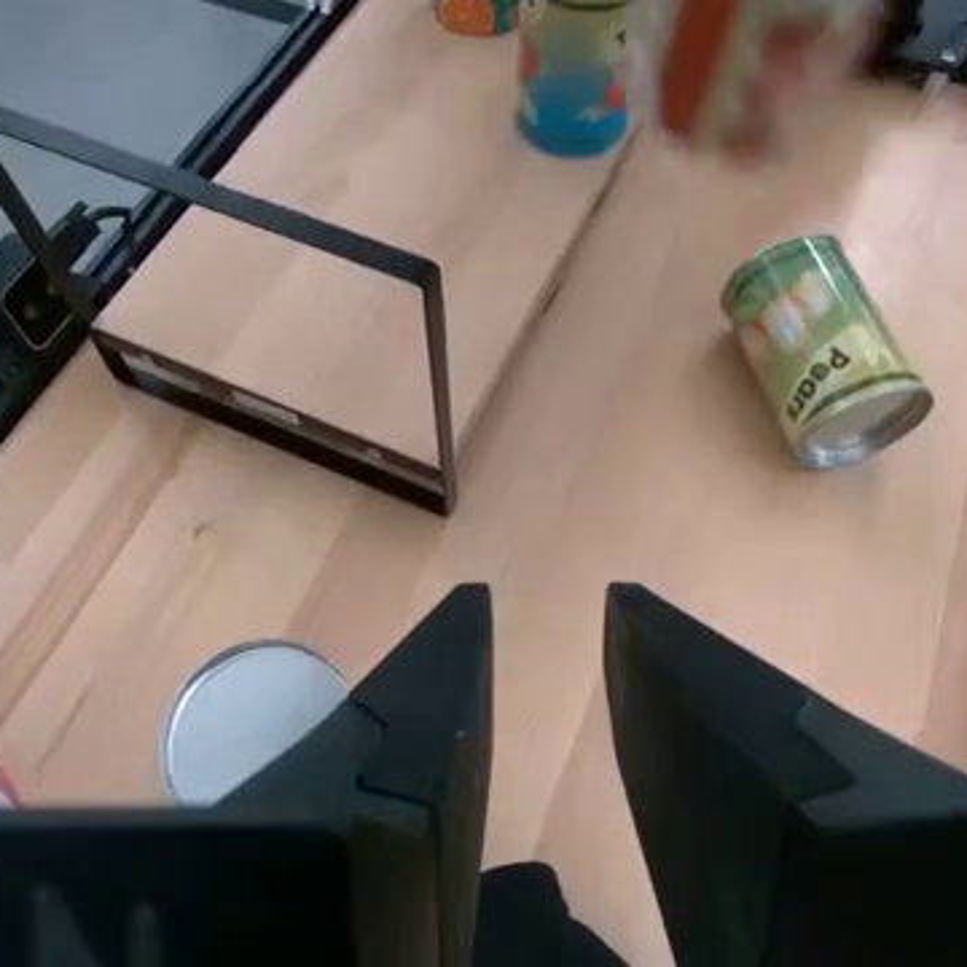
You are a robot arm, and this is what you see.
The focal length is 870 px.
To pick up the green-labelled can, how wide is it across? (in inches) Tell me briefly. Answer: Width-wise, the green-labelled can comes in at 2.4 inches.
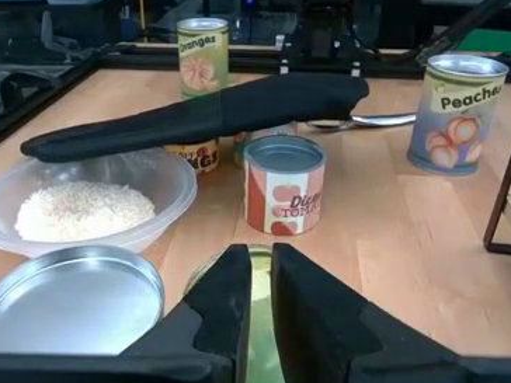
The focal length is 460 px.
To pick up the tomato can at pixel (284, 157), how wide is it across? (in inches) Tell me briefly. Answer: Width-wise, the tomato can at pixel (284, 157) comes in at 2.3 inches.
